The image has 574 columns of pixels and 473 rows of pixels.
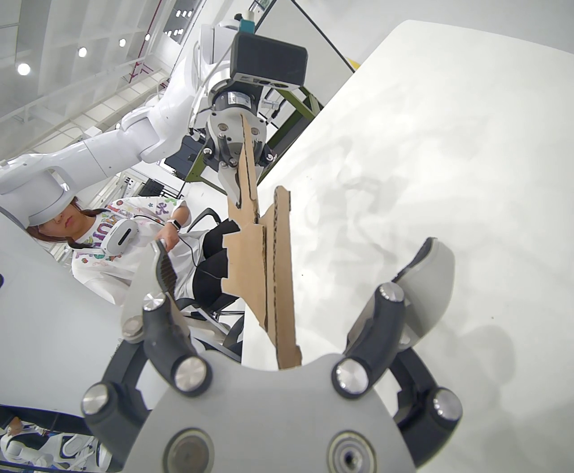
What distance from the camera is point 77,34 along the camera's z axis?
3665 mm

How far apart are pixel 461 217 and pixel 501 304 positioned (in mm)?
86

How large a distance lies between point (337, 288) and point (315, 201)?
0.186m

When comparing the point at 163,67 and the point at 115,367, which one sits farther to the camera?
the point at 163,67

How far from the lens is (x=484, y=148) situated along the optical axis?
0.207m

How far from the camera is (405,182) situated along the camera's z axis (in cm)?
27.4

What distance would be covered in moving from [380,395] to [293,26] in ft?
5.707

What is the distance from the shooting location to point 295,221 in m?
0.450

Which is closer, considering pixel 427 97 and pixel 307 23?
pixel 427 97

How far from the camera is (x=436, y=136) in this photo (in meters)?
0.260

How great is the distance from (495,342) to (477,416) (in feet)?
0.183

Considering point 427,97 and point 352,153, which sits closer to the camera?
point 427,97

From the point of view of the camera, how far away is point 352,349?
0.222 ft

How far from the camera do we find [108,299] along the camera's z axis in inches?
30.72

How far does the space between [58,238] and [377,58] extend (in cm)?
113.7

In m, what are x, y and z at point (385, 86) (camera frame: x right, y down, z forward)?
(0.202, -0.260, 0.384)

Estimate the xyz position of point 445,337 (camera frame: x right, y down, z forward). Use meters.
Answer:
(0.147, 0.098, 0.174)

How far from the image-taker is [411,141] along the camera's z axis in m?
0.289

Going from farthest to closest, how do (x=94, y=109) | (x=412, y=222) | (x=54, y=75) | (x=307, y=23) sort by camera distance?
(x=94, y=109), (x=54, y=75), (x=307, y=23), (x=412, y=222)

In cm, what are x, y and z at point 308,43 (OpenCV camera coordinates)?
(19.5, -112.8, 126.9)

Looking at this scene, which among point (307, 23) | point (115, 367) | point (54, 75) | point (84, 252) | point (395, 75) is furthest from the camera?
point (54, 75)

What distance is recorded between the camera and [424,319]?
72 millimetres

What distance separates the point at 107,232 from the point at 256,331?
774mm
